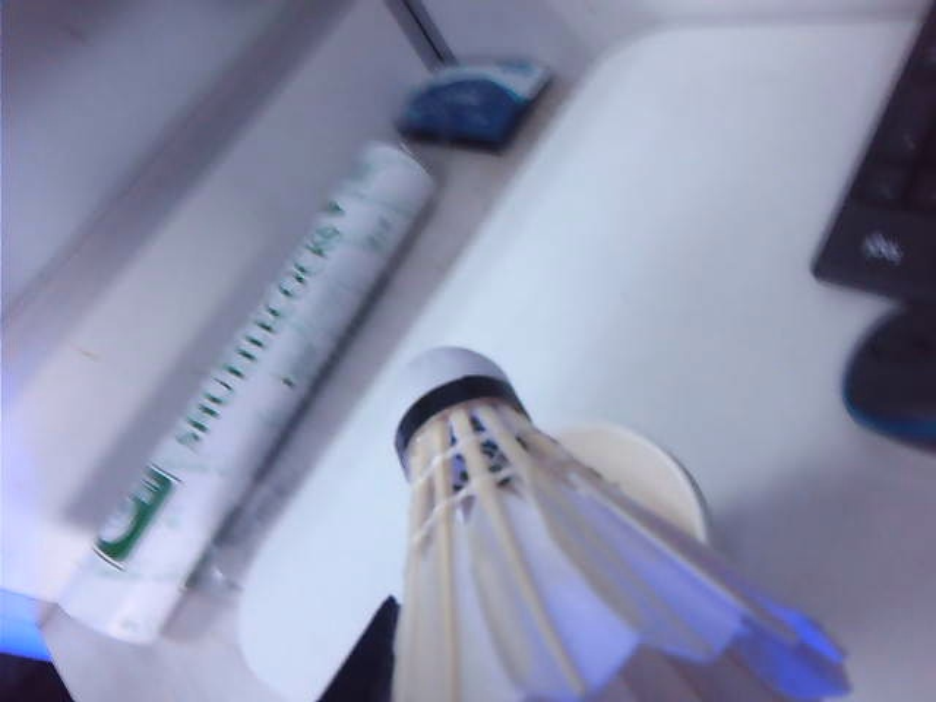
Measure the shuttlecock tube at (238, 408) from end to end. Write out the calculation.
Physical size ≈ 39.4 cm
Edge pixels: (99, 629), (401, 151)
Size in pixels = sqrt((401 - 99)^2 + (629 - 151)^2) = 565 px
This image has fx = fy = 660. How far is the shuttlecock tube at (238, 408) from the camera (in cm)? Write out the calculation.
Distance from the camera = focal length * physical size / size in pixels = 660 * 39.4 / 565 = 46.0 cm
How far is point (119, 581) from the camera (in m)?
0.42
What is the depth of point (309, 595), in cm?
35.0
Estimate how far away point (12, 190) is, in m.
0.46
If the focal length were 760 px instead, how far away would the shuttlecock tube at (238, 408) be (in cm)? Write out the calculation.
Distance from the camera = focal length * physical size / size in pixels = 760 * 39.4 / 565 = 53.0 cm
